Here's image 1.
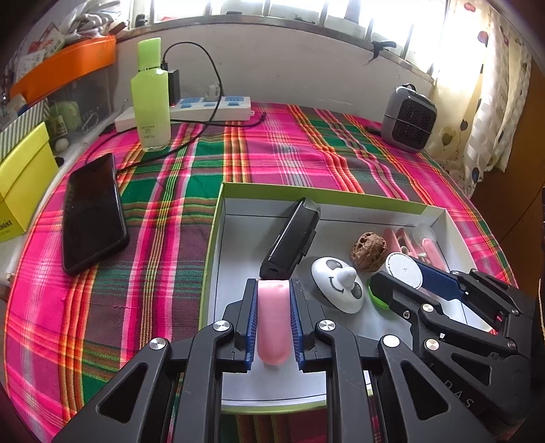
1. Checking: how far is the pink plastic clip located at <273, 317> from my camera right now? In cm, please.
10.2
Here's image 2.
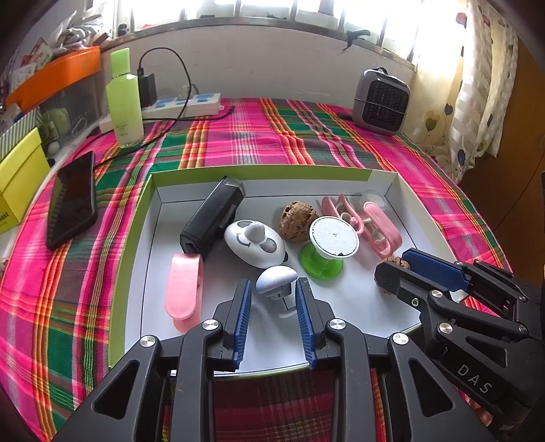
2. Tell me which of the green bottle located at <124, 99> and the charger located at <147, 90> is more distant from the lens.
charger
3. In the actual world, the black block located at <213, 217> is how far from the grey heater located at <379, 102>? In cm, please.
38.9
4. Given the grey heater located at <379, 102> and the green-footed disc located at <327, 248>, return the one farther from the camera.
grey heater
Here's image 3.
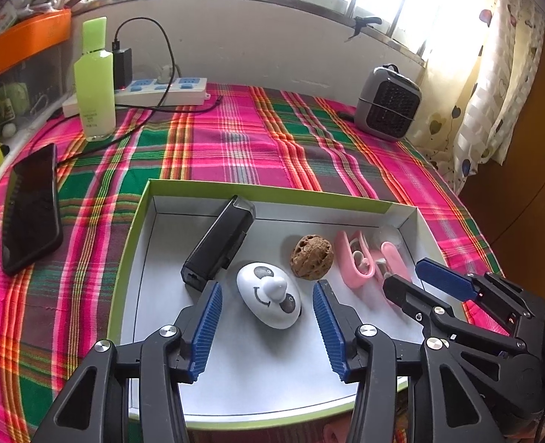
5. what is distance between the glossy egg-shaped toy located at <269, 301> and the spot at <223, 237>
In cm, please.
4.7
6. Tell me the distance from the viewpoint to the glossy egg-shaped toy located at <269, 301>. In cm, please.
12.2
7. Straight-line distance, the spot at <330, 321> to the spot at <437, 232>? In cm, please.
25.2
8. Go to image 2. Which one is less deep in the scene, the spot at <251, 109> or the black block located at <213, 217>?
black block located at <213, 217>
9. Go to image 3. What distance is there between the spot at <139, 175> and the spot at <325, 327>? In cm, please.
19.8
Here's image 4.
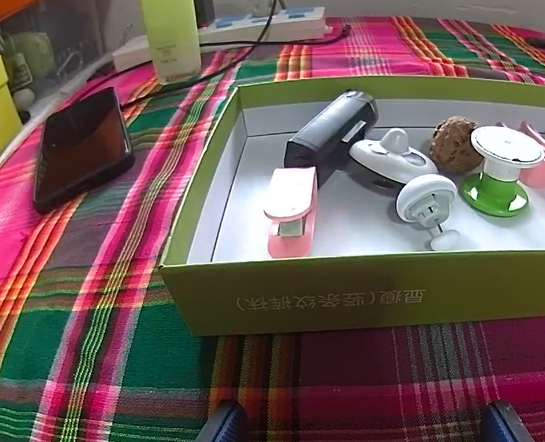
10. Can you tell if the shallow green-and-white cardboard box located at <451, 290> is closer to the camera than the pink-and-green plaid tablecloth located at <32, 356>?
Yes
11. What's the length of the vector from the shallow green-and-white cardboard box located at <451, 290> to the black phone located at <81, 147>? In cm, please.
26.4
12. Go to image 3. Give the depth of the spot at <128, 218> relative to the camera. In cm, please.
15.8
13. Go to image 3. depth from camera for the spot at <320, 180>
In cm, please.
24.4
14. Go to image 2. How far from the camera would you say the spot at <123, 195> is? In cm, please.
17.8
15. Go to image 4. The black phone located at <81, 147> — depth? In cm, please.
27.6
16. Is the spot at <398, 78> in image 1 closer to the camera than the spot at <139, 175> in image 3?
No
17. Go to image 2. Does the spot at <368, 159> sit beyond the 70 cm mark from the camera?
No
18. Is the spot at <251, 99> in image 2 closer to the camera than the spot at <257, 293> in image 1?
No
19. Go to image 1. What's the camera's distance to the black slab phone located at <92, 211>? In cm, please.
14.7
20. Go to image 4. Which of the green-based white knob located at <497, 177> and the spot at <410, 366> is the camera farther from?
green-based white knob located at <497, 177>
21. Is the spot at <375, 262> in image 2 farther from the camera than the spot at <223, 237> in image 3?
Yes
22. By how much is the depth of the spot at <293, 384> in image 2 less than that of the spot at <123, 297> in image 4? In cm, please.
7.0
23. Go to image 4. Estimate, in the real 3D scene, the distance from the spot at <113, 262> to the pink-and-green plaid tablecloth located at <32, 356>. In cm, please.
6.0
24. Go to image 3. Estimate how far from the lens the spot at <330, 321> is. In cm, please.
8.6
